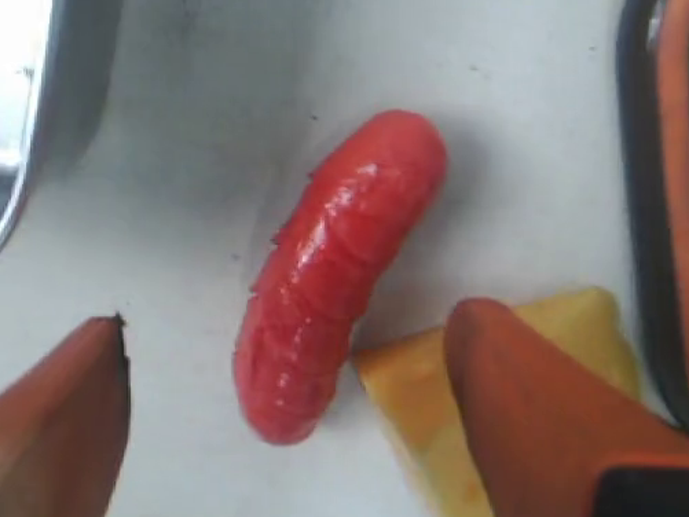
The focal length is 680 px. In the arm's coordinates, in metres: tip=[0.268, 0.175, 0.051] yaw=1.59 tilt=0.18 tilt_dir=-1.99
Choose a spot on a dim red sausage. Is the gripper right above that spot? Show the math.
Dim red sausage: pixel (372, 189)
Going straight down, the gripper lands at: (321, 275)
Offset right in the picture ≈ 0.010 m
Offset up in the picture ≈ 0.021 m
Picture right, in the arm's axes = (cos(yaw), sin(yaw)) = (cos(1.59), sin(1.59)) = (-0.019, 1.000)
Picture up, in the arm's axes = (-sin(yaw), cos(yaw)) = (-1.000, -0.019)
Move = offset right · picture right + offset up · picture up = 0.010 · (-0.019, 1.000) + 0.021 · (-1.000, -0.019) = (-0.021, 0.010) m
Target = tip + move = (0.268, 0.175) + (-0.021, 0.010) = (0.247, 0.185) m
Length of the move = √((-0.021)² + 0.010²) = 0.023 m
Lined up (within 0.02 m)? 0.023 ≥ 0.02, so no
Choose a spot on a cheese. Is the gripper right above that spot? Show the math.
Cheese: pixel (403, 374)
Going straight down, the gripper lands at: (321, 275)
Offset right in the picture ≈ 0.021 m
Offset up in the picture ≈ -0.026 m
Picture right, in the arm's axes = (cos(yaw), sin(yaw)) = (cos(1.59), sin(1.59)) = (-0.019, 1.000)
Picture up, in the arm's axes = (-sin(yaw), cos(yaw)) = (-1.000, -0.019)
Move = offset right · picture right + offset up · picture up = 0.021 · (-0.019, 1.000) + (-0.026) · (-1.000, -0.019) = (0.026, 0.021) m
Target = tip + move = (0.268, 0.175) + (0.026, 0.021) = (0.294, 0.196) m
Length of the move = √(0.026² + 0.021²) = 0.033 m
Lined up (within 0.02 m)? 0.033 ≥ 0.02, so no
